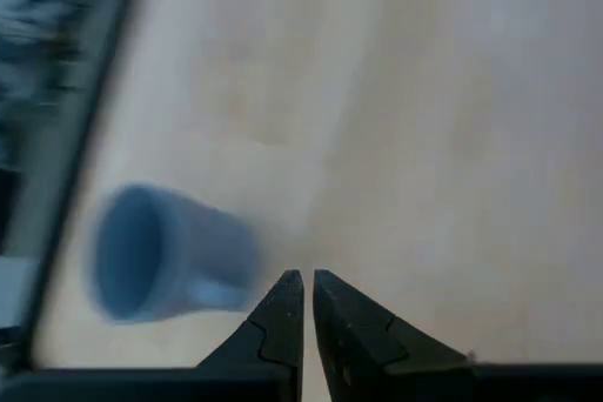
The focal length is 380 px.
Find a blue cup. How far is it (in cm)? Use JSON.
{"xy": [175, 258], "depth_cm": 21.1}
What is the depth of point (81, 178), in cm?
44.1
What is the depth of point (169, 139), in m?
0.366
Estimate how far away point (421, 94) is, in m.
0.240
